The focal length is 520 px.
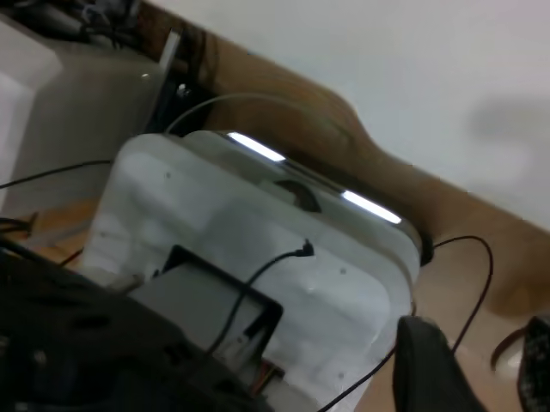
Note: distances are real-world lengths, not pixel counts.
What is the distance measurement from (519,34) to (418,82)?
7.2 cm

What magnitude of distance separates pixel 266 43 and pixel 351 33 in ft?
0.228

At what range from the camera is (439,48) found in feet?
1.250

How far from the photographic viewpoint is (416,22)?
38.3cm

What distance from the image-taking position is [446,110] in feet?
1.271

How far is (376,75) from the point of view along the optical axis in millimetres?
399

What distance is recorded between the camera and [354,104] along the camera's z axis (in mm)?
410

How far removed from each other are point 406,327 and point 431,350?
1.4 cm

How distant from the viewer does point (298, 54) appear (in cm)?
41.7

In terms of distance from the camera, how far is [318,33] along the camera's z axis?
40.8cm

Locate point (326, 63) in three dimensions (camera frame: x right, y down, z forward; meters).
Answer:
(0.044, -0.116, 0.410)

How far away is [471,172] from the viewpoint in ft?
1.281

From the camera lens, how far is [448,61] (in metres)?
0.381

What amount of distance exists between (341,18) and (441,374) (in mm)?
353

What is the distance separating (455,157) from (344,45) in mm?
119

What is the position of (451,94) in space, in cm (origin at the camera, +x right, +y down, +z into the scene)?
(13.2, -8.5, 38.4)

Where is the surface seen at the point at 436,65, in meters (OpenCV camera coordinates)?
(0.121, -0.106, 0.384)

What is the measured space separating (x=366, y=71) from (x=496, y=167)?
119 millimetres
